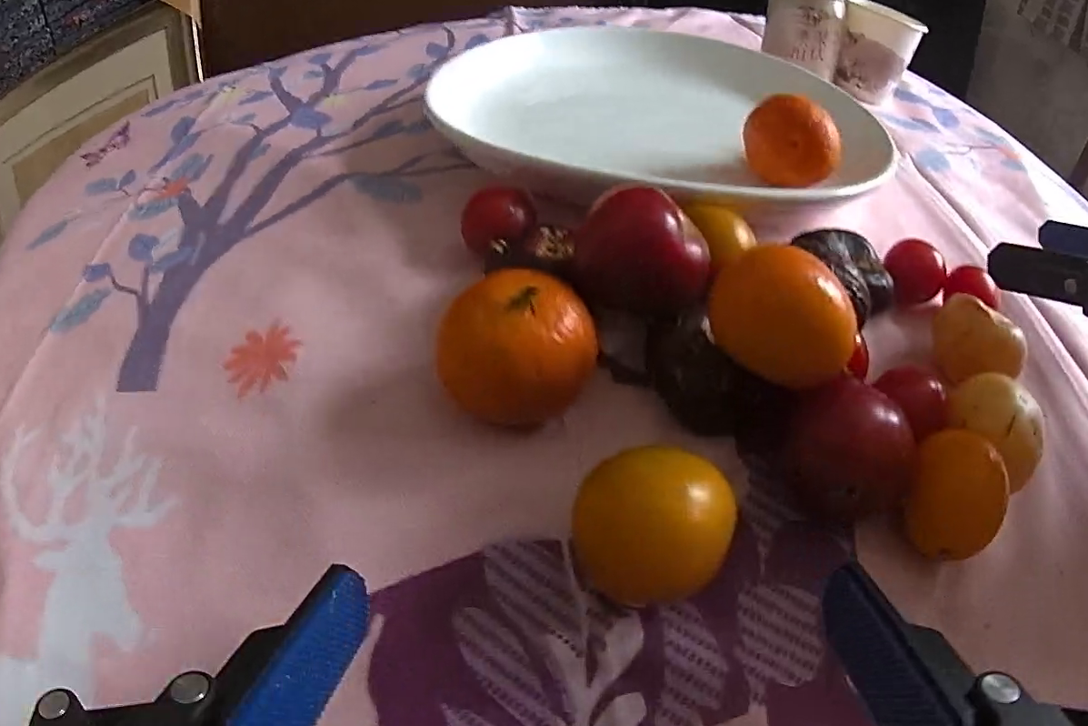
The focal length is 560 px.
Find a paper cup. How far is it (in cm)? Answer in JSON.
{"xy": [881, 49], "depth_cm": 33.1}
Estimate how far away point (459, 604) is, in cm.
13.3
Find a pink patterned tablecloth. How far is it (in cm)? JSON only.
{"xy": [149, 454], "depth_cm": 14.9}
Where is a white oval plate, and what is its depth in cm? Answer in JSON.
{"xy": [603, 108], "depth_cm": 30.3}
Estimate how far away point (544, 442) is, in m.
0.163
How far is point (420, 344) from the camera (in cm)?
18.3
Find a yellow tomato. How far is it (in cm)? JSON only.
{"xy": [653, 524], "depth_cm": 11.5}
